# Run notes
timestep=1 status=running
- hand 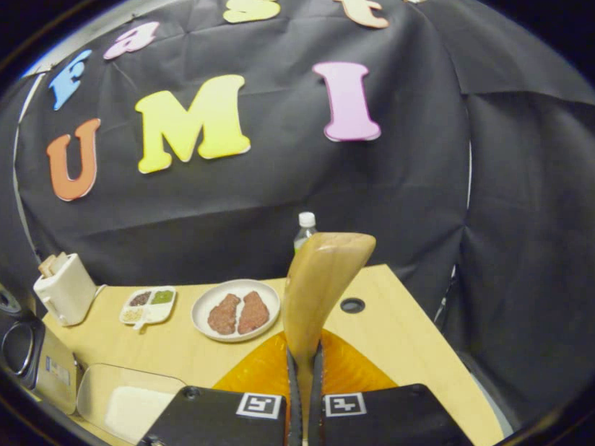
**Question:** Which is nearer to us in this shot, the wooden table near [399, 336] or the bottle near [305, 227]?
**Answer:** The wooden table.

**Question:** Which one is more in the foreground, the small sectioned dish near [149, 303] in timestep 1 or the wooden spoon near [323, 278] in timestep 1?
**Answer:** The wooden spoon.

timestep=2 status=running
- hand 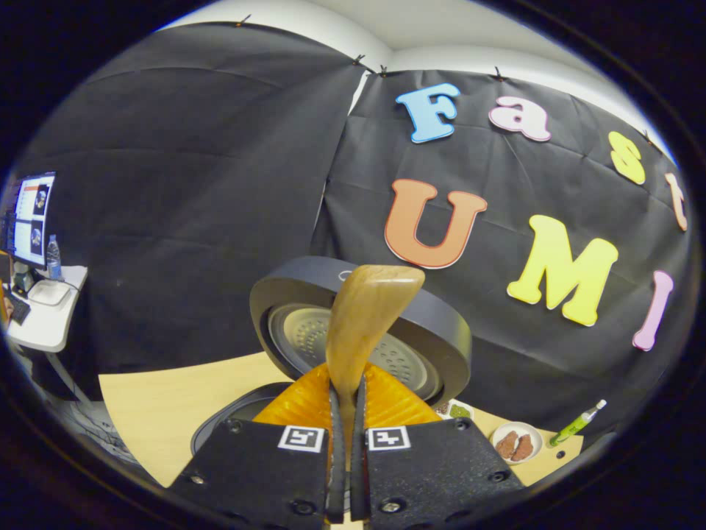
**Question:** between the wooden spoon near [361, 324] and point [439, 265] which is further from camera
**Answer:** Point [439, 265].

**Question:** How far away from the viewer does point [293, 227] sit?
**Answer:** 90.9 cm.

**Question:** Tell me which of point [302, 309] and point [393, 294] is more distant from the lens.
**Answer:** Point [302, 309].

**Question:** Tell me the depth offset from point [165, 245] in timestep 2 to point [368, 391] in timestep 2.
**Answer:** -57.0 cm.

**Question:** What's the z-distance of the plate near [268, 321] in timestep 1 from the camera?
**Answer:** 41.2 cm.

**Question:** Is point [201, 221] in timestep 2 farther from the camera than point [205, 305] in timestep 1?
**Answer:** Yep.

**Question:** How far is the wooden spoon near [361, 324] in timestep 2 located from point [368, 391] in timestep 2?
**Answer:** 4.5 cm.

